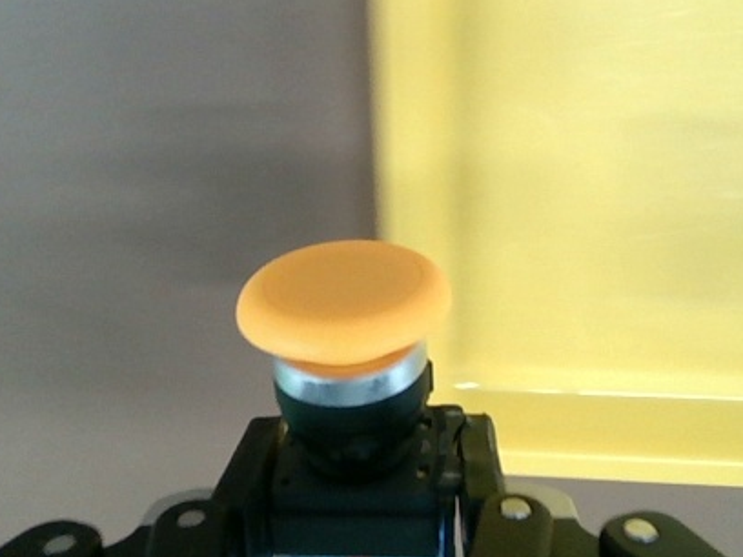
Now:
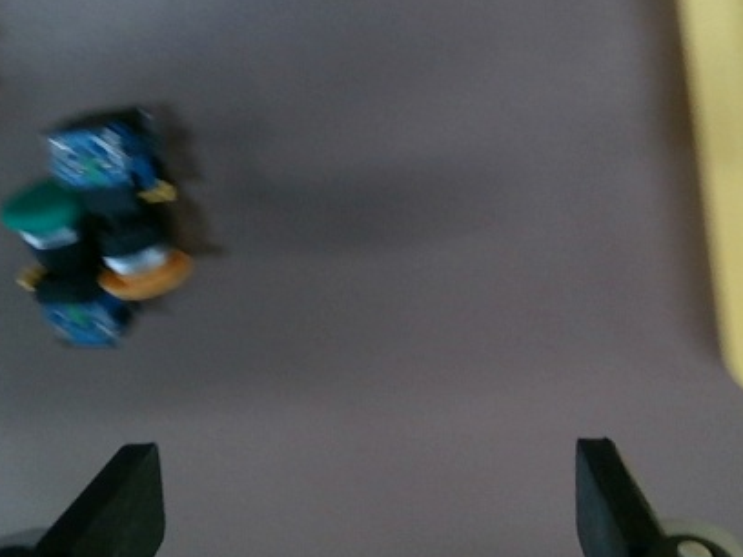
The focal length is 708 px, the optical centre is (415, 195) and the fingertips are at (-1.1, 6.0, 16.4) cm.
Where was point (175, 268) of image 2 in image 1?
out of view
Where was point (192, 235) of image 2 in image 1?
out of view
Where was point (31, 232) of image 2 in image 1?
out of view
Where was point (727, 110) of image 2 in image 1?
[410, 175]
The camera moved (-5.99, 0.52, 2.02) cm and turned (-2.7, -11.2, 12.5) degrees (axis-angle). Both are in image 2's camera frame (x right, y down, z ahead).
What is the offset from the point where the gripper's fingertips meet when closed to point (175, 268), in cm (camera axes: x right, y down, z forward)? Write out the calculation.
In image 1: out of view, so can't triangulate
Estimated depth ~ 31.8 cm
Right of the camera = (x - centre x) * depth / focal length = (175 - 415) * 31.8 / 708 = -10.8 cm
Down from the camera = (y - centre y) * depth / focal length = (268 - 195) * 31.8 / 708 = 3.3 cm
From the fingertips = (right, down, depth) - fingertips = (-10.8, 3.3, 31.8) - (-1.1, 6.0, 16.4) = (-9.7, -2.7, 15.4) cm
Between the fingers? no
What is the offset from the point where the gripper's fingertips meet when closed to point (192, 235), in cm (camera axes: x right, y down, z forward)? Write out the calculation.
In image 1: out of view, so can't triangulate
Estimated depth ~ 33.3 cm
Right of the camera = (x - centre x) * depth / focal length = (192 - 415) * 33.3 / 708 = -10.5 cm
Down from the camera = (y - centre y) * depth / focal length = (235 - 195) * 33.3 / 708 = 1.9 cm
From the fingertips = (right, down, depth) - fingertips = (-10.5, 1.9, 33.3) - (-1.1, 6.0, 16.4) = (-9.4, -4.1, 16.9) cm
Between the fingers? no
